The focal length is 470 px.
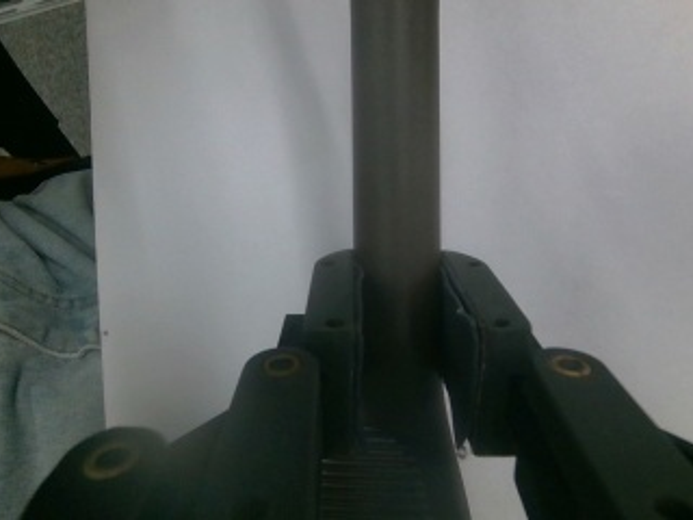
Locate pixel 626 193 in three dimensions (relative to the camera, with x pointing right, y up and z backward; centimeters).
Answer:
(11.4, 2.7, -18.8)

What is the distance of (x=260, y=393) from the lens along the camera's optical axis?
6.3 cm

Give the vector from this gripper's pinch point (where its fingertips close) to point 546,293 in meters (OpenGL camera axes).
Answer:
(0.067, -0.007, -0.068)

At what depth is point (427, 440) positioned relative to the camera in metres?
0.085

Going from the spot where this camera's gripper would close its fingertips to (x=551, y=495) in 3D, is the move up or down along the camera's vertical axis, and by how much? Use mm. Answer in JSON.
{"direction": "down", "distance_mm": 23}

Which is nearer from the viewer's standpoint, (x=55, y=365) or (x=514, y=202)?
(x=514, y=202)

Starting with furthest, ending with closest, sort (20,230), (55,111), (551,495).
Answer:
(55,111) > (20,230) > (551,495)

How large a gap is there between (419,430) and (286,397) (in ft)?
0.115

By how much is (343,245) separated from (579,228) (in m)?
0.095

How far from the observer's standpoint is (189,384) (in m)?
0.183

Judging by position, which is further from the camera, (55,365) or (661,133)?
(55,365)

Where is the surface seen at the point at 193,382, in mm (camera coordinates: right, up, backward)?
(-59, -47, -183)

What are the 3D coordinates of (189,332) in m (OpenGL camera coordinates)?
(-0.063, -0.029, -0.189)

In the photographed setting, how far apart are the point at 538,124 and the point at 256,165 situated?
0.123 metres

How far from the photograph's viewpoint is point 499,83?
0.208 m

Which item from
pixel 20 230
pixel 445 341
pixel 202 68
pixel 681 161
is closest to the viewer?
pixel 445 341

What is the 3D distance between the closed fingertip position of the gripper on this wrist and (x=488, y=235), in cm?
9.1

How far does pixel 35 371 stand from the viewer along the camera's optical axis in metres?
0.268

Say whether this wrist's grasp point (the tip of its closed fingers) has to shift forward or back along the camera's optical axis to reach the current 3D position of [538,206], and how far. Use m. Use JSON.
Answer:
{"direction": "forward", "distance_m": 0.078}

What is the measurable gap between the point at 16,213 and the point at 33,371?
0.120 metres

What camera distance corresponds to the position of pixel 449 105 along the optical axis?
0.207 meters

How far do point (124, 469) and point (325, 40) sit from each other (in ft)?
0.698

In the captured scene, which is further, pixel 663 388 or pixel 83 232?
pixel 83 232

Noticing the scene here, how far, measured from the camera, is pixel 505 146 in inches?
7.84

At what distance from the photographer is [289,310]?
0.187 meters

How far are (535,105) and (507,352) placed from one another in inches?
6.56

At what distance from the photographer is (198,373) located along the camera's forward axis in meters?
0.184
